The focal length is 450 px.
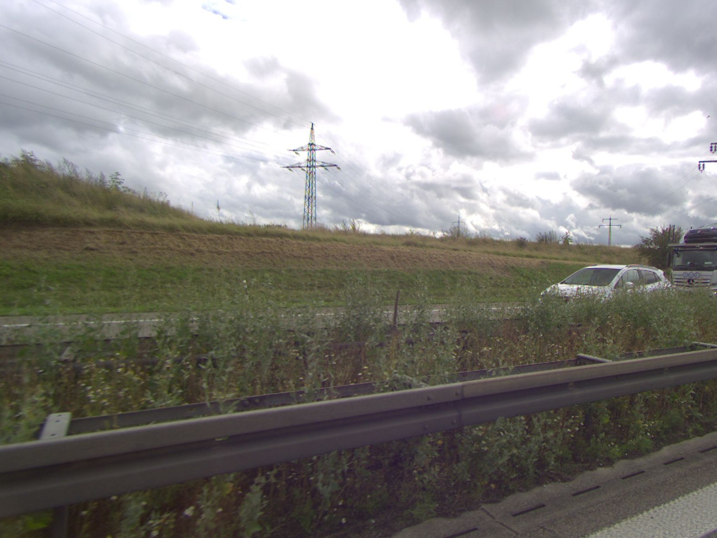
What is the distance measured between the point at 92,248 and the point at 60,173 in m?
7.44

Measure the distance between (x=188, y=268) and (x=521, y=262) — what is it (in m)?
18.9

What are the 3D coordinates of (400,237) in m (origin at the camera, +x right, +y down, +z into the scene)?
(2.74, -1.97, 29.35)

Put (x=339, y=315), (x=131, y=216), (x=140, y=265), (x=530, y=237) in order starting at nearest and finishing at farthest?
(x=339, y=315) → (x=140, y=265) → (x=131, y=216) → (x=530, y=237)

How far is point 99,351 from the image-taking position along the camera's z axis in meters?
3.90

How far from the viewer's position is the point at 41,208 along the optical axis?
1846 centimetres

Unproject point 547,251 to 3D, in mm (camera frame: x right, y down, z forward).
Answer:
(13661, -1232, 31930)

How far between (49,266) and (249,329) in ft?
53.6

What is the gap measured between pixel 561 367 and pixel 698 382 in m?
1.89

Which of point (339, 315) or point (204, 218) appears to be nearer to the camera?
point (339, 315)

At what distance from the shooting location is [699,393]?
4.82 meters

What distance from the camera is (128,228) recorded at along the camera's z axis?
19.5 metres

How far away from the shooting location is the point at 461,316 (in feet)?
17.4

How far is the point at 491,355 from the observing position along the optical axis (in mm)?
4342

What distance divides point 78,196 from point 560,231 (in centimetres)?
3689

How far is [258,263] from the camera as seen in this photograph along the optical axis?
65.0 ft

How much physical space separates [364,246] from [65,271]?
1269 cm

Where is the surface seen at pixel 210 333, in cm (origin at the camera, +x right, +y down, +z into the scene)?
(-114, 48, 363)

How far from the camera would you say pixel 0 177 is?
71.1 ft

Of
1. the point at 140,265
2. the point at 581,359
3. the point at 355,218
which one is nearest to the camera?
the point at 581,359

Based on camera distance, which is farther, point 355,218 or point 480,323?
point 355,218

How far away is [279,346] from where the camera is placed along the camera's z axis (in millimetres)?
3926

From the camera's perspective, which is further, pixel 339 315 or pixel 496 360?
pixel 339 315
